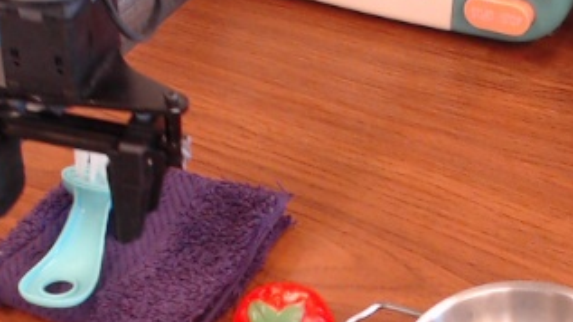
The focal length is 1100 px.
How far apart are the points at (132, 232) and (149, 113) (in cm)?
5.6
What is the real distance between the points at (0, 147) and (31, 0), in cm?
9.0
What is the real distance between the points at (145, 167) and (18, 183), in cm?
8.0
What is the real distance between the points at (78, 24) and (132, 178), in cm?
6.1
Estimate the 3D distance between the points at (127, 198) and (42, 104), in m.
0.05
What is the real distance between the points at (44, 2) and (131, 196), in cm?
8.4
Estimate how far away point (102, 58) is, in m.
0.42
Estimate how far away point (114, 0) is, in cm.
42.6
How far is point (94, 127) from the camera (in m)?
0.43
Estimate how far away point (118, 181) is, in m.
0.43
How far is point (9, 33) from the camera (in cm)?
39.2
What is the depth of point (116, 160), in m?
0.42
